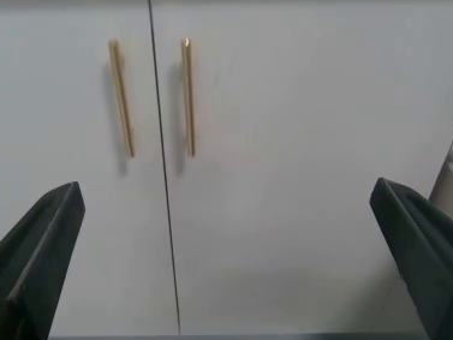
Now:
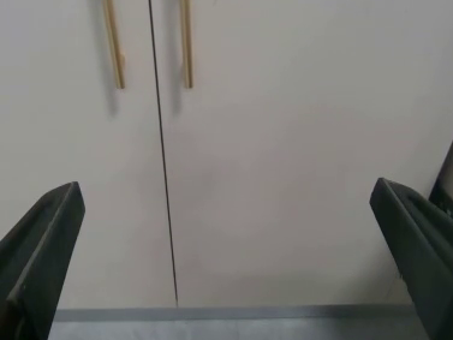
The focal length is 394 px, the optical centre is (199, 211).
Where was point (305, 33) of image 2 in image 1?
[295, 107]
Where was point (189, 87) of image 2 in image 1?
[192, 154]
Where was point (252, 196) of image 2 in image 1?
[249, 240]
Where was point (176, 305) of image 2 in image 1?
[177, 333]
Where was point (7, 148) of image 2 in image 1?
[27, 202]
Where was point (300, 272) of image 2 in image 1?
[295, 303]
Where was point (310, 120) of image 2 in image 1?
[301, 178]
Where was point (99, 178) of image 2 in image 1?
[109, 226]
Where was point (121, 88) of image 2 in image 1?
[131, 156]
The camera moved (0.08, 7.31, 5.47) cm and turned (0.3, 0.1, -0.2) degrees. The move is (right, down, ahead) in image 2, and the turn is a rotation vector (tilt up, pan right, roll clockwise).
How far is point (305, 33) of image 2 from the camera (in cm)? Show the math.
Match in image 1: (295, 107)
Lens distortion: small
With the camera's turn undone = (295, 107) rotated by (-0.3, -0.1, 0.2) degrees = (294, 110)
Disparity in y = 110 - 33 = 77 px
Pixels from centre = 110 - 211 = -101 px
Depth = (focal length * move down - pixels from centre * move ahead) / disparity = (394 * 7.31 - (-101) * 5.47) / 77 = (2880.14 - (-552.47)) / 77 = 3432.61 / 77 = 44.6 cm
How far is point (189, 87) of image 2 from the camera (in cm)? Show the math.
Match in image 1: (192, 154)
Lens distortion: small
With the camera's turn undone = (192, 154) rotated by (-0.3, -0.1, 0.2) degrees = (192, 156)
Disparity in y = 156 - 87 = 69 px
Pixels from centre = 156 - 211 = -55 px
Depth = (focal length * move down - pixels from centre * move ahead) / disparity = (394 * 7.31 - (-55) * 5.47) / 69 = (2880.14 - (-300.85)) / 69 = 3180.99 / 69 = 46.1 cm
